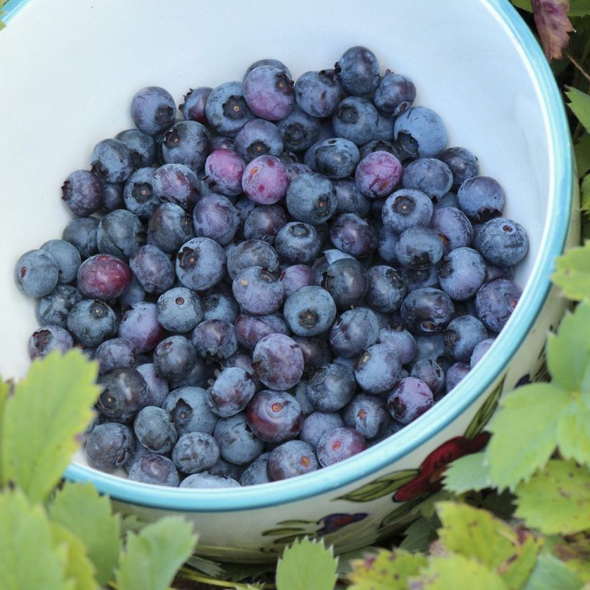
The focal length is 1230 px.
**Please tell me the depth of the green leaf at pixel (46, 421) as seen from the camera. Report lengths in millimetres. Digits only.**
273

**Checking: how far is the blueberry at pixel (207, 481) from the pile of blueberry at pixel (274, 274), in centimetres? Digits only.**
6.7

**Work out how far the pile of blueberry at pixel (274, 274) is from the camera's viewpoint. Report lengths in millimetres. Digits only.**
373

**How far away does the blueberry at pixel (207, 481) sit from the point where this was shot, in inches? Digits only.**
13.6

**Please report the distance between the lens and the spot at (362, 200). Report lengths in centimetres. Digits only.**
39.2

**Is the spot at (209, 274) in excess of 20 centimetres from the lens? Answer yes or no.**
Yes

